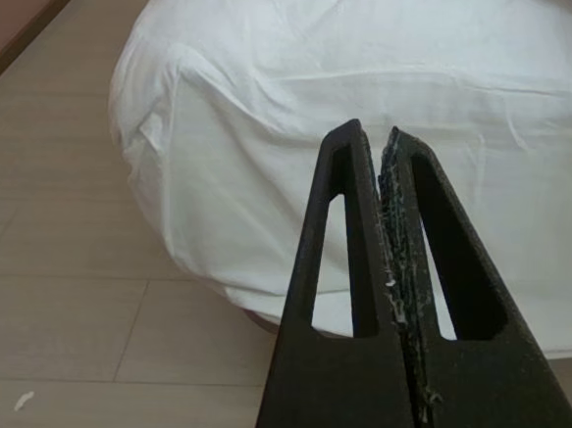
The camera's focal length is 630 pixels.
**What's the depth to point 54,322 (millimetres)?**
The depth of point 54,322 is 1000 millimetres.

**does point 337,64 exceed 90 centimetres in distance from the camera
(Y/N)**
N

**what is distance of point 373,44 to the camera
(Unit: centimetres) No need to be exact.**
From the viewpoint of this photo, point 373,44 is 48 centimetres away.

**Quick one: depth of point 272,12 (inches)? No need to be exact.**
In this image, the depth of point 272,12 is roughly 20 inches.

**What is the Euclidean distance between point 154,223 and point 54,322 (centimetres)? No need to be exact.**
distance from point 154,223 to point 54,322 is roughly 48 centimetres

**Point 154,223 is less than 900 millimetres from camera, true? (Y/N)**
Y

